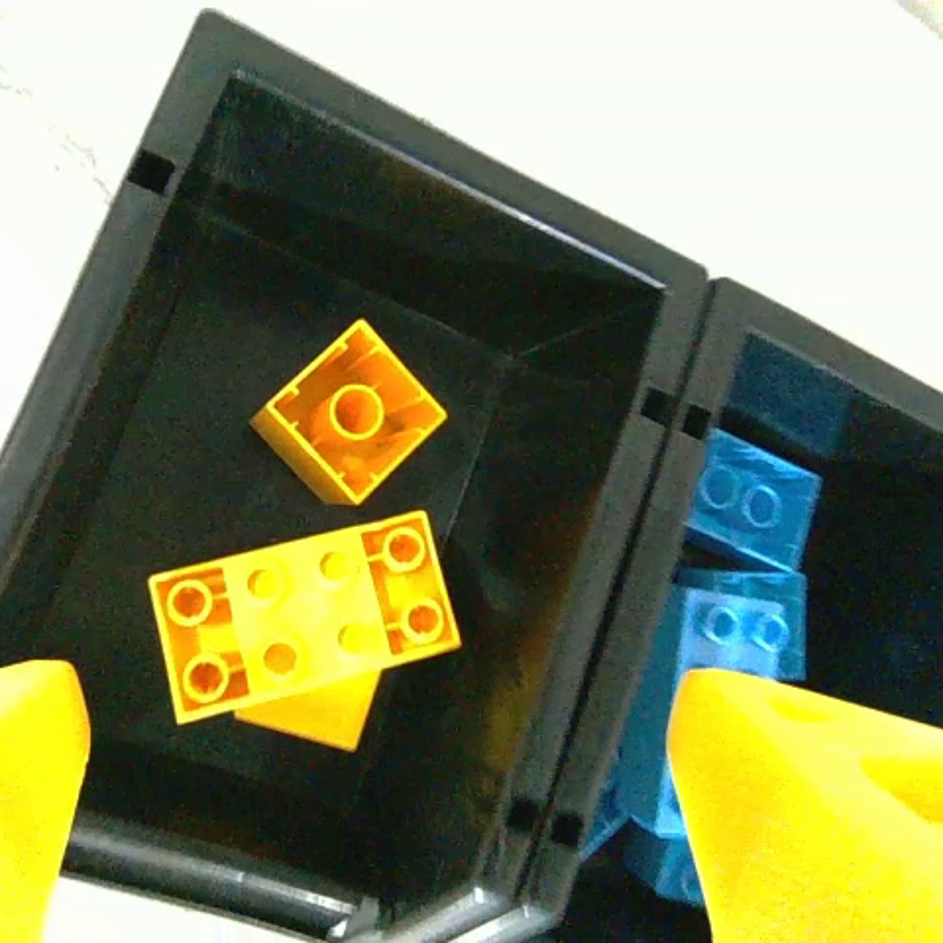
Toward which side of the frame must the yellow brick near <297, 617> be moved to get to the blue brick near <755, 499>? Say left or right.
Answer: Right
If the robot picked up the yellow brick near <297, 617>, which way would it have to carry it in the image to reach the yellow lego near <354, 413>, down or up?
Answer: Up
To place the yellow lego near <354, 413> at the blue brick near <755, 499>, which direction across the image would it travel, left or right?
Answer: Right
